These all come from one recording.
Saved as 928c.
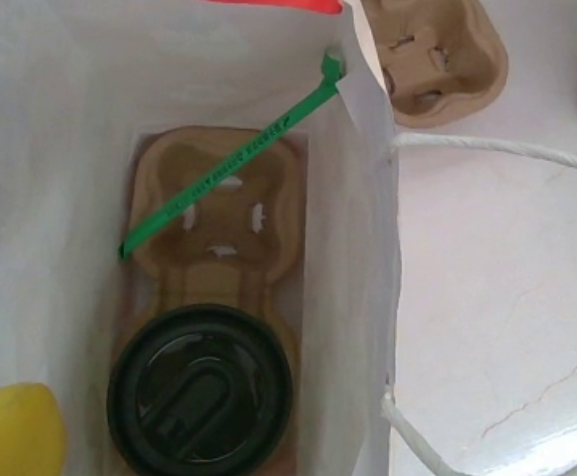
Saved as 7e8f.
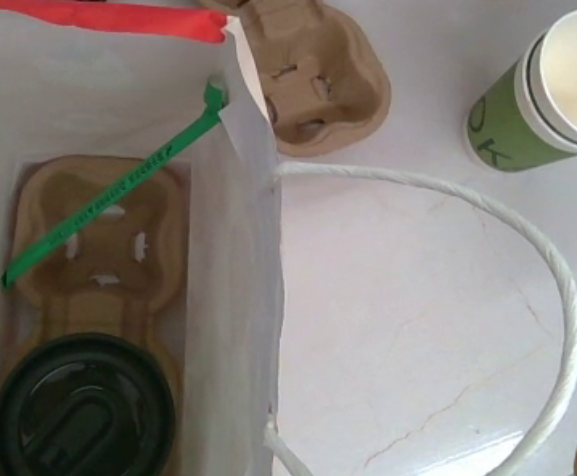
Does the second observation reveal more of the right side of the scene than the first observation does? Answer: yes
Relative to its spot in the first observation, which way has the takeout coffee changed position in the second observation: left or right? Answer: left
